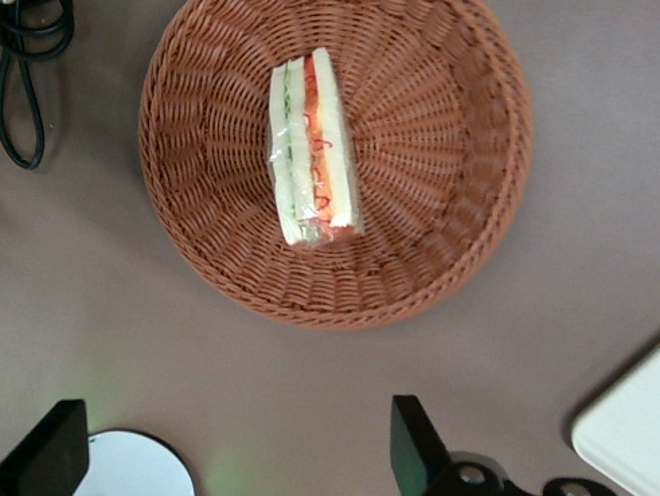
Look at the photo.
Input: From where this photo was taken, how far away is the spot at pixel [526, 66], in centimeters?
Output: 40.2
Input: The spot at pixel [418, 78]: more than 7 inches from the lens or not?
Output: yes
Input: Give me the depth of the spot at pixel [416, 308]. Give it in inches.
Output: 16.5
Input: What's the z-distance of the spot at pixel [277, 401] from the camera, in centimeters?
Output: 53.1
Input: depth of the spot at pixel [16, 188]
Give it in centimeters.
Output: 48.3
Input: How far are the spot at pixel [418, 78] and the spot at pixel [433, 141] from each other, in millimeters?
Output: 50
